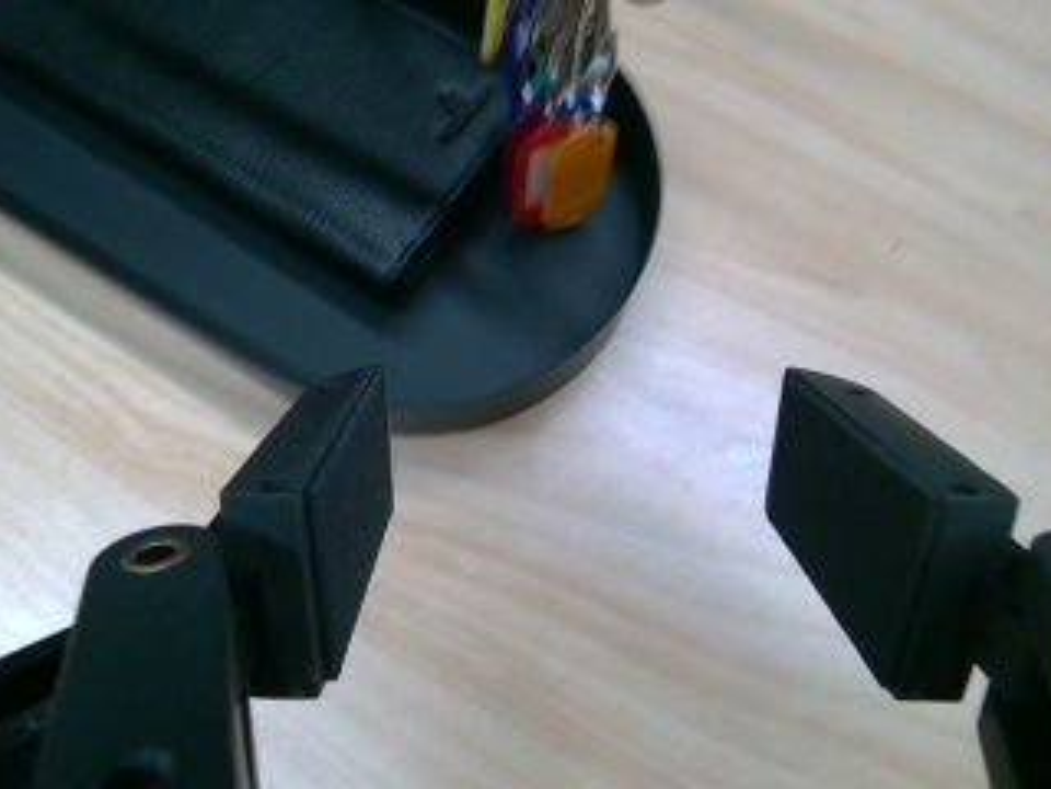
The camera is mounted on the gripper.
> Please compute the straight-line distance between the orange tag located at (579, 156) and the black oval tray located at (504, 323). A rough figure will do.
6 centimetres
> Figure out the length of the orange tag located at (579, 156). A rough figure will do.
3 centimetres
